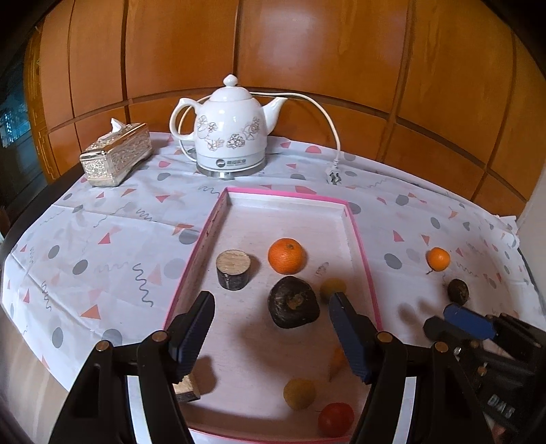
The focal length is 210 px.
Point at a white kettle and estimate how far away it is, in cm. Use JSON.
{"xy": [232, 127], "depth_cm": 32.0}
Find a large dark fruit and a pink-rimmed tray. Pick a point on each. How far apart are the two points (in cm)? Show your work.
Large dark fruit: at (292, 306), depth ≈ 17.8 cm
Pink-rimmed tray: at (249, 358), depth ≈ 16.2 cm
Difference across the image ≈ 6.0 cm
Depth difference = 17.8 − 16.2 = 1.6 cm
Straight-line distance = √(difference across the image² + depth difference²) = √(6.0² + 1.6²) = 6.2 cm
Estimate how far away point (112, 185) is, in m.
0.35
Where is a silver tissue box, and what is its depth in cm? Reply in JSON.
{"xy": [109, 159], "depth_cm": 31.6}
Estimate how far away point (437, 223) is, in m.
0.35
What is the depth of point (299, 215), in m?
0.31
